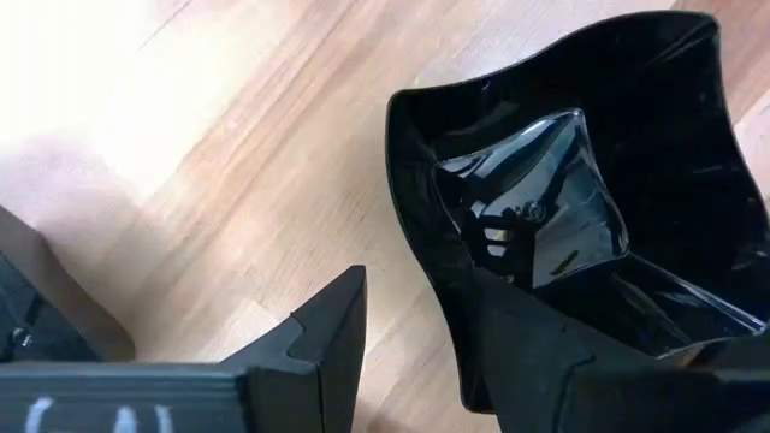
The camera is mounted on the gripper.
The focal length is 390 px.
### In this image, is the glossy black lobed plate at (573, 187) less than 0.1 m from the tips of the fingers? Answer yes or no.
yes

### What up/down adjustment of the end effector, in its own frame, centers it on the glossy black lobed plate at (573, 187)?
up: 0.023 m

